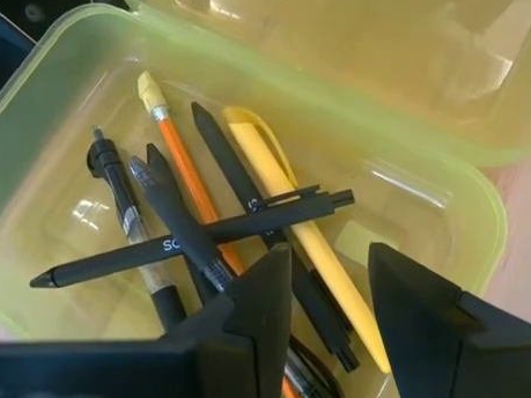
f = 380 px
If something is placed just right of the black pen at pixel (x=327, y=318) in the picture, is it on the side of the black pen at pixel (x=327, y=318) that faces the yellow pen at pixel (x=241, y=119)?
No.
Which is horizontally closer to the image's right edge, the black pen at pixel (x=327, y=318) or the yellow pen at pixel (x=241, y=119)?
The black pen.
